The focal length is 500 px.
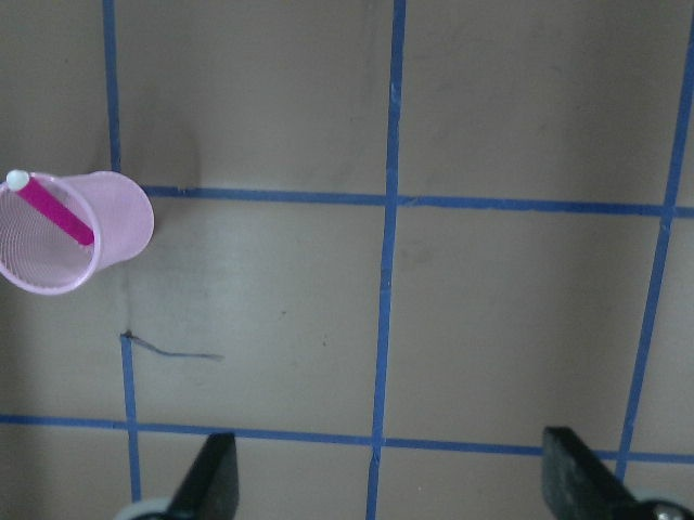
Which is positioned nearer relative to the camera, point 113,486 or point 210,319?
point 210,319

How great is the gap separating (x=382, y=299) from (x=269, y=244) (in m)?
0.12

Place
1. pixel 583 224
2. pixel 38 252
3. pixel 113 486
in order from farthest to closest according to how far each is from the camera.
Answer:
pixel 113 486, pixel 583 224, pixel 38 252

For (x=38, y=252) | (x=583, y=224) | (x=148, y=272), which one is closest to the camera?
(x=38, y=252)

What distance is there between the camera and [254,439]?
0.51 meters

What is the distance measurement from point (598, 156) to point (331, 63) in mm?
238

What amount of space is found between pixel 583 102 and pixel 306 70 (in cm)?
23.2

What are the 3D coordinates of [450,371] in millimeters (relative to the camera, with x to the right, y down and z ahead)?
(96, 105, 477)

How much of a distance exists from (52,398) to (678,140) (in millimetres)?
628

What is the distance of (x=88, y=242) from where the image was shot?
42.1 cm

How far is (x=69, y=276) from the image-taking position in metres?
0.40

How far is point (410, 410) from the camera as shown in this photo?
48.8 cm

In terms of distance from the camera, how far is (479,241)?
0.45m

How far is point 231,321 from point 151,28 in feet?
0.87

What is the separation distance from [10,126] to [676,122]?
574 mm

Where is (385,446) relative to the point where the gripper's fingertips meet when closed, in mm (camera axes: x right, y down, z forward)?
(24, 127, 339)

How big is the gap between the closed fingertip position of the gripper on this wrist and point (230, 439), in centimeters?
4.9

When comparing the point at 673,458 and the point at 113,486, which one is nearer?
the point at 673,458

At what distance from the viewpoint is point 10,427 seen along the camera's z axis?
51.8 cm

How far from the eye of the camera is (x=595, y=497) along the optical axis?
11.4 centimetres

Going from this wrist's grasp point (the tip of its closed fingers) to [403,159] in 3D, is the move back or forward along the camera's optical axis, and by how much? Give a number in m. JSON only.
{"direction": "forward", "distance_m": 0.274}

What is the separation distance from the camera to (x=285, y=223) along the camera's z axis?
0.45m

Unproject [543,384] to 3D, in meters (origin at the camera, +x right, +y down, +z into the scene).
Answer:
(0.183, 0.117, 0.475)

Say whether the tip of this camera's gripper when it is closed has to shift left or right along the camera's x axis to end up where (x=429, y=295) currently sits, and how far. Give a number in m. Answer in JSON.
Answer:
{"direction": "right", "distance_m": 0.062}

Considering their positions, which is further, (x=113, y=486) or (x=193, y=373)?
(x=113, y=486)

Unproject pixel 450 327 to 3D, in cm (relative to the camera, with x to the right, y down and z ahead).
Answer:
(9.4, 6.3, 46.7)

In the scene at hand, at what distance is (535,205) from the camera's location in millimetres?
437
